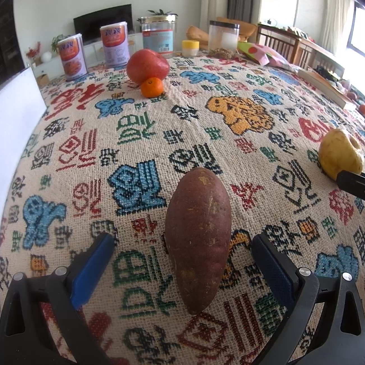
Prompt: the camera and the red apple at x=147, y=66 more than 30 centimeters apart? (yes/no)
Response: no

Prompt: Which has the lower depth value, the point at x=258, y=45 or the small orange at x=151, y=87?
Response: The small orange at x=151, y=87, it seems.

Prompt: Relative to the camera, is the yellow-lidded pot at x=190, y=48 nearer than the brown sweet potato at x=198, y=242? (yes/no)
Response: no

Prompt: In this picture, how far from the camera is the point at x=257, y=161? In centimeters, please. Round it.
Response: The point at x=257, y=161 sits about 16 centimeters away.

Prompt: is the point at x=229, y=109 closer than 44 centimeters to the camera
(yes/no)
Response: yes

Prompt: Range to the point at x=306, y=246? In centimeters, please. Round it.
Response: 11 centimeters.

